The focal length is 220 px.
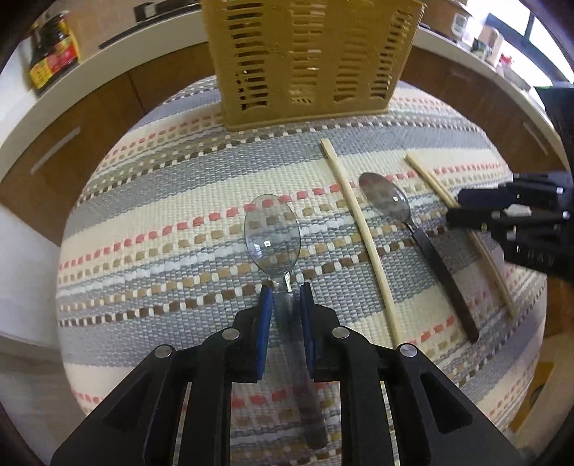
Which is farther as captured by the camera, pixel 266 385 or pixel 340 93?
pixel 340 93

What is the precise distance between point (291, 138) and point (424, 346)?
0.196 metres

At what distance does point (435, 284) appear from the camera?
132 millimetres

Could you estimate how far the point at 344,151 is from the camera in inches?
6.99

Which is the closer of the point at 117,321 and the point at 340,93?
the point at 117,321

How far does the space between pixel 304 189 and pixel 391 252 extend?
7.8cm

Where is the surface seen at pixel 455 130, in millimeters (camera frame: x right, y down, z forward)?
(230, -147, 209)

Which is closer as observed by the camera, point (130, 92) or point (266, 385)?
point (266, 385)

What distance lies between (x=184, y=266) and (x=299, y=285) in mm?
77

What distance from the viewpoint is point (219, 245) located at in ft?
0.468

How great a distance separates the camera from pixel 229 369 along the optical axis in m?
0.063

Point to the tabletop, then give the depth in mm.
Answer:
[144,251], 139 mm

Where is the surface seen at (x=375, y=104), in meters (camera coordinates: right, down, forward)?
(0.094, -0.143, 0.191)

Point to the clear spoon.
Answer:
(273,233)

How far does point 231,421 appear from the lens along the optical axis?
0.097m

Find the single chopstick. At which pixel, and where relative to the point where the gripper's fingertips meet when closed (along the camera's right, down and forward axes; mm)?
[362,229], offset (52, -40, 14)

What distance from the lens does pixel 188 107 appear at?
20.6 cm

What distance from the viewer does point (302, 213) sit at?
15.3 centimetres

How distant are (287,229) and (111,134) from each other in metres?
0.334

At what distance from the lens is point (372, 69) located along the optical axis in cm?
14.8
